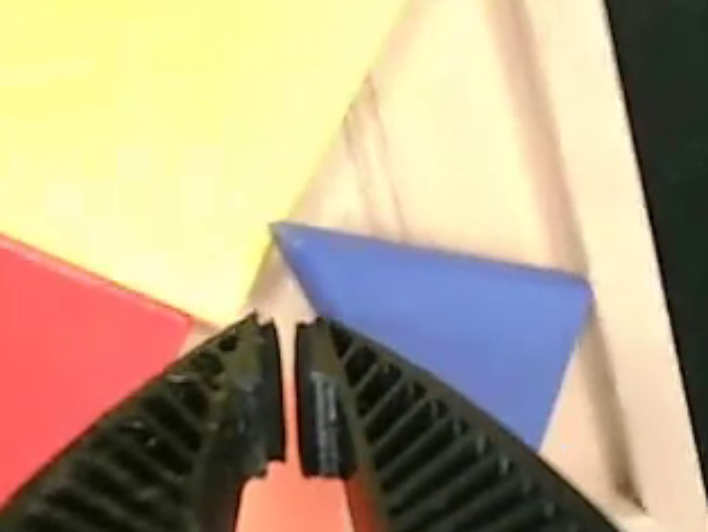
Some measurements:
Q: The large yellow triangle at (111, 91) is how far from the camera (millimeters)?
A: It's 131 millimeters away.
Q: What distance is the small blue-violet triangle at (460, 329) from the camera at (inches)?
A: Roughly 5.7 inches.
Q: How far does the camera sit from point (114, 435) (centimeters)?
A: 10.6 centimeters.
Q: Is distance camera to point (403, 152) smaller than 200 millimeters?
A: yes
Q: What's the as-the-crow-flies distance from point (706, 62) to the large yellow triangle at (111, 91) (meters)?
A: Around 0.083 meters.
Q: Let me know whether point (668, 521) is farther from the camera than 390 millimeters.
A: no
